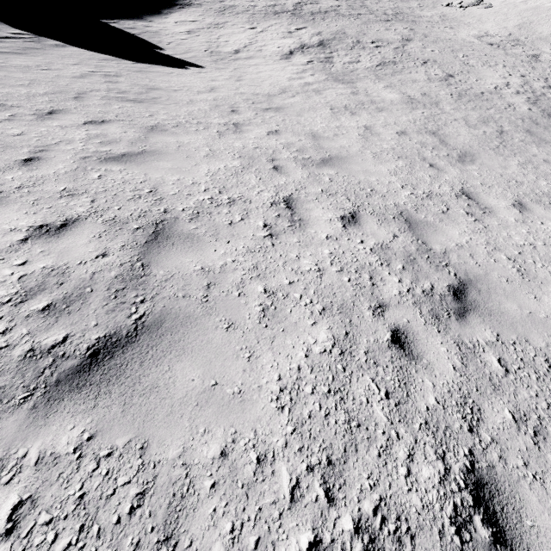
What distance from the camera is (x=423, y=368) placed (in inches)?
107

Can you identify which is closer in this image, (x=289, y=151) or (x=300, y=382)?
(x=300, y=382)

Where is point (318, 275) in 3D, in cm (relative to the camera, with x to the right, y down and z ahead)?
(55, 1, 347)

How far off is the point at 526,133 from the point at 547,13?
3469cm

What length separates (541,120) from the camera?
10867 mm

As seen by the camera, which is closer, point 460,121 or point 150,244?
point 150,244

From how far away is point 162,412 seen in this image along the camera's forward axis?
2051 millimetres

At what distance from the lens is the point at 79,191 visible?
3.91 meters

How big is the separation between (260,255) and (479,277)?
10.5ft

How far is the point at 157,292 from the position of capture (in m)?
2.86

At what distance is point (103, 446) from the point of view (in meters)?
1.83

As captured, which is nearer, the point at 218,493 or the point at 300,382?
the point at 218,493

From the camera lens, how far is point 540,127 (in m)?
10.2

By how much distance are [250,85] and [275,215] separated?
973cm

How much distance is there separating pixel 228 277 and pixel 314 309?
106 centimetres

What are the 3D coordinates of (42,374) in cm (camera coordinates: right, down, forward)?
(-175, 75, 207)

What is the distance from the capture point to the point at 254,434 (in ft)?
6.79

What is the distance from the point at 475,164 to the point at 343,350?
24.5ft

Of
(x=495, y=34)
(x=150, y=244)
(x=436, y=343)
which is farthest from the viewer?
(x=495, y=34)

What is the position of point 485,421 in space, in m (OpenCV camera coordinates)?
(1.85, 1.29, 2.44)

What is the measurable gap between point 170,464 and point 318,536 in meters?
1.04

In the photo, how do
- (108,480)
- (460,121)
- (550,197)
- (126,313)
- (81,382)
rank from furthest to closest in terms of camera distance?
1. (460,121)
2. (550,197)
3. (126,313)
4. (81,382)
5. (108,480)

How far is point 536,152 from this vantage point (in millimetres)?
8438
